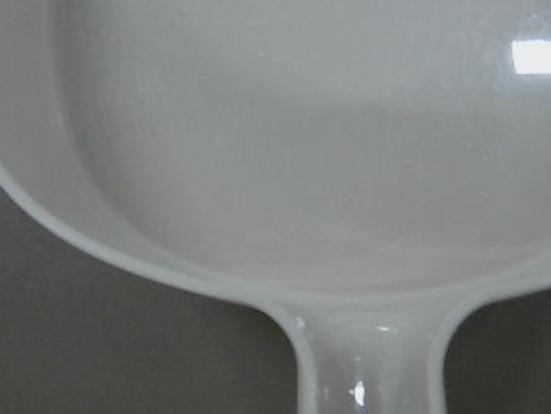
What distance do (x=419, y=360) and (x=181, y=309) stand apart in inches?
4.69

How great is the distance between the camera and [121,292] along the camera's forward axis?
0.262 metres

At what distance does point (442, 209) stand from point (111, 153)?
11.3 centimetres

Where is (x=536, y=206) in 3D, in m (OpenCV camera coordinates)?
(0.087, 0.000, 0.234)

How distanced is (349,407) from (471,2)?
0.517ft

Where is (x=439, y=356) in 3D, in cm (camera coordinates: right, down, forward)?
(3.7, 3.4, 15.9)

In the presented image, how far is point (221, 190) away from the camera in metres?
0.245

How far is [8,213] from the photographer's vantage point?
27.3 centimetres

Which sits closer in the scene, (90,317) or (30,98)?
(30,98)

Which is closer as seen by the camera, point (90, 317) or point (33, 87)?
point (33, 87)

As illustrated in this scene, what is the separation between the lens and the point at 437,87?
24.6 centimetres

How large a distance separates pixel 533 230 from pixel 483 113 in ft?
0.144

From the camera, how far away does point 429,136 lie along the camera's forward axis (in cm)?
24.2

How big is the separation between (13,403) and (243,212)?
105 millimetres

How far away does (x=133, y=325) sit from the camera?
10.19 inches

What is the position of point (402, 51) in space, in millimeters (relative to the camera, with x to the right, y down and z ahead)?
(44, -54, 248)

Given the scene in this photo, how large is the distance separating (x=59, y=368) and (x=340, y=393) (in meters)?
0.134

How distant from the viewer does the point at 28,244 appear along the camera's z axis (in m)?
0.269

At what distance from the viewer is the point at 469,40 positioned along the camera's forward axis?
0.814 ft

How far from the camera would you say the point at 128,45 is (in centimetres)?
25.5
